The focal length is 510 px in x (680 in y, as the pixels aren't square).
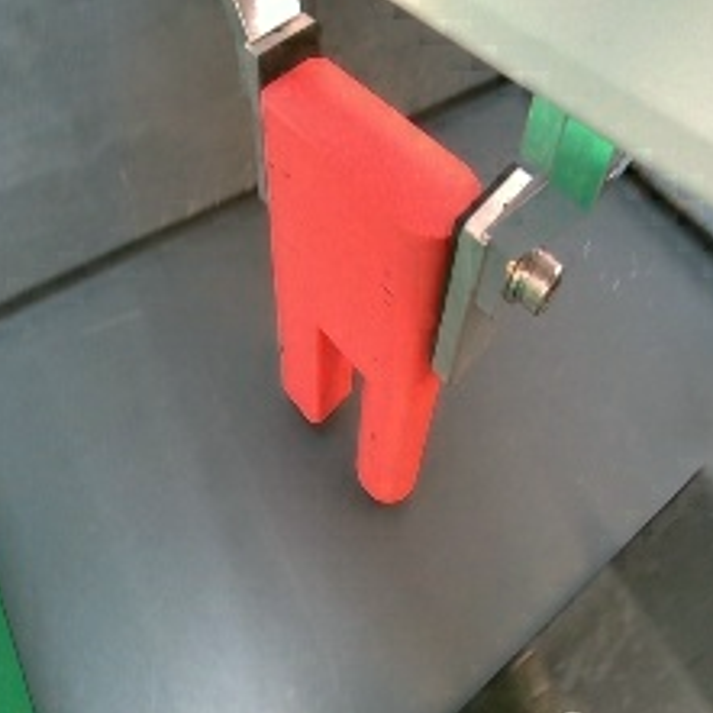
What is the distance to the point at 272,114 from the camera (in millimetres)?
135

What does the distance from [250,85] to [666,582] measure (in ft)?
0.60

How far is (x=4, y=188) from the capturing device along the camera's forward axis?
22.2cm

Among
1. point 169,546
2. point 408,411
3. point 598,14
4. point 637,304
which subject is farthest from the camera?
point 637,304

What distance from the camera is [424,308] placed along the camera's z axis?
0.409 ft

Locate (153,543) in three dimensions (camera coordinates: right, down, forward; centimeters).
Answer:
(-7.7, 5.3, 18.8)

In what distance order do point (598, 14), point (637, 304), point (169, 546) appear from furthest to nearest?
point (637, 304), point (169, 546), point (598, 14)

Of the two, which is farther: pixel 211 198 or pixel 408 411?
pixel 211 198

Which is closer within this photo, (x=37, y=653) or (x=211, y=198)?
(x=37, y=653)

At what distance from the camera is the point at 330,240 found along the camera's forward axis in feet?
0.45

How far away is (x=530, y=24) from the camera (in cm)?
6.9

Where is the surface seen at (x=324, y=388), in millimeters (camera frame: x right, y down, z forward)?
(-12, 9, 190)

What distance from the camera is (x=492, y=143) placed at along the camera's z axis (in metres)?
0.31

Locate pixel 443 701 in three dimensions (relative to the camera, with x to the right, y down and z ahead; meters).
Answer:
(0.029, 0.087, 0.170)

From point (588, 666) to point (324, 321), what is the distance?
124mm

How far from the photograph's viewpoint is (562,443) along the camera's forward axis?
21.8 cm

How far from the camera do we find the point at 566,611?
0.589 feet

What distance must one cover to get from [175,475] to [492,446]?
0.13 meters

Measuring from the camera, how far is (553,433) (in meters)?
0.22

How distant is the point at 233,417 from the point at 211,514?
34mm

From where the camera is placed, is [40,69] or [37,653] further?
[40,69]

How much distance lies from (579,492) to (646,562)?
1.29 inches
